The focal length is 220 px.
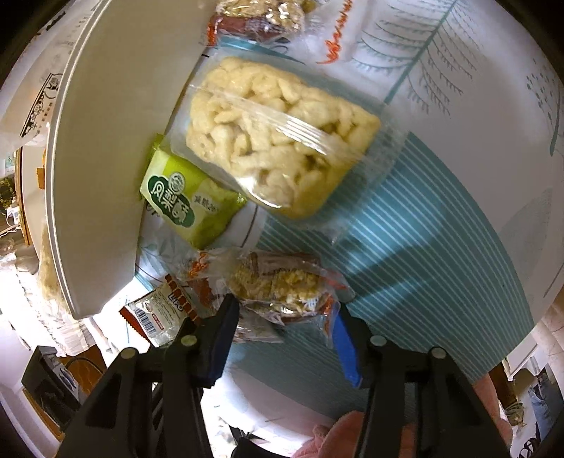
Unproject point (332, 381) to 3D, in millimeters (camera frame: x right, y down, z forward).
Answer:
(36, 102, 132)

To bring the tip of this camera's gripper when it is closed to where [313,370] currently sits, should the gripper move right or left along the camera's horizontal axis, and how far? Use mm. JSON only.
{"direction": "right", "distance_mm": 20}

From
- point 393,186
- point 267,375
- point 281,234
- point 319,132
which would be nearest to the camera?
point 319,132

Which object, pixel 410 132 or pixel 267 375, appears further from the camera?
pixel 267 375

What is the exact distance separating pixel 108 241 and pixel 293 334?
0.132 meters

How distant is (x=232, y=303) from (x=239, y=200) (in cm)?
4.8

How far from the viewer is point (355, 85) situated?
0.070 m

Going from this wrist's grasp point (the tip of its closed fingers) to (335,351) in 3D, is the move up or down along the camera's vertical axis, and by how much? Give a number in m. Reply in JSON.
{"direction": "down", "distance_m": 0.031}

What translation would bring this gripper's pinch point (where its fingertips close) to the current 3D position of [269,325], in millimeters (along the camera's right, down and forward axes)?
(-9, 12, -9)

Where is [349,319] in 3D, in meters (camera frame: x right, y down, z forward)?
(0.029, 0.034, 0.088)

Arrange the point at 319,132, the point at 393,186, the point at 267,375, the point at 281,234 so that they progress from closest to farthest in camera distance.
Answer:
the point at 319,132 < the point at 393,186 < the point at 281,234 < the point at 267,375

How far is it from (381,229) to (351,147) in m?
0.043

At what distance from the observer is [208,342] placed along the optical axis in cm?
7.3

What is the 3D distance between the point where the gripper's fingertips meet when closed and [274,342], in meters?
0.029

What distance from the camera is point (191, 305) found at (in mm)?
137

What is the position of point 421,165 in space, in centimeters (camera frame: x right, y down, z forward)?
(5.8, -3.3, 7.4)

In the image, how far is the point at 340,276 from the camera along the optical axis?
9.8 cm

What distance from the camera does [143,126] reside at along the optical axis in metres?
0.082

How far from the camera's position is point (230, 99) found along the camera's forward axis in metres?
0.064

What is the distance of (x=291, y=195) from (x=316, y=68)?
0.062 meters

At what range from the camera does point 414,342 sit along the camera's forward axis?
10.2 centimetres

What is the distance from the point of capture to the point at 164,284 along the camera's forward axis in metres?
0.141

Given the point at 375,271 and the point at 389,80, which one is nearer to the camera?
the point at 389,80

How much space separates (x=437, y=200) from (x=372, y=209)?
0.032m

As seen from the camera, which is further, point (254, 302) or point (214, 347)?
point (254, 302)

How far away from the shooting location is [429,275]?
8.7 cm

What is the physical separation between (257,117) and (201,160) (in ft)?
0.116
